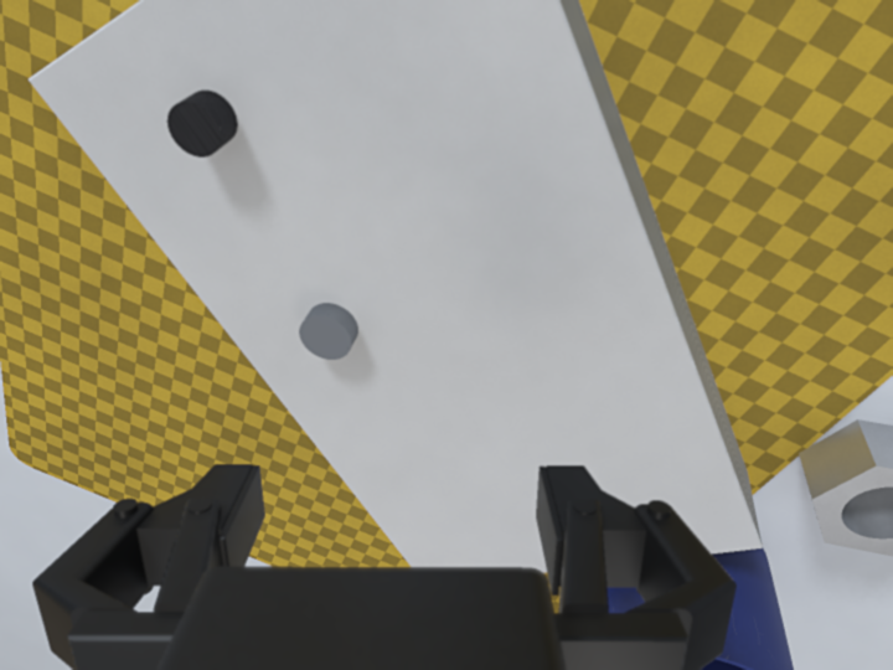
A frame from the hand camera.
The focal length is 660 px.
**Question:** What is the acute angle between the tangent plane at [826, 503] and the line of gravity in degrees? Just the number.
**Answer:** 90

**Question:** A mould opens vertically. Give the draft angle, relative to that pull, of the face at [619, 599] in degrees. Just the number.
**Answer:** 1

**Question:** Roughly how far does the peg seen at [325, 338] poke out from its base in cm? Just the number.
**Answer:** 0.7

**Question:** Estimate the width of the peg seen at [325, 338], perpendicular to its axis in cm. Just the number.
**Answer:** 1.6

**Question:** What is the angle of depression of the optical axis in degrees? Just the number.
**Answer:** 51

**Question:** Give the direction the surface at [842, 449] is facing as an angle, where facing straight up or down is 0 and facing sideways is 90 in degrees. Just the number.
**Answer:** 90

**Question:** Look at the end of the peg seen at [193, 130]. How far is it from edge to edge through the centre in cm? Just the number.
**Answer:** 1.3

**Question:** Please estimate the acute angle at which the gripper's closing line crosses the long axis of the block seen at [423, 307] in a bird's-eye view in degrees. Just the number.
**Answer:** 62

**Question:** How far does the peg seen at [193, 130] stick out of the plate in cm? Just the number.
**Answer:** 0.9

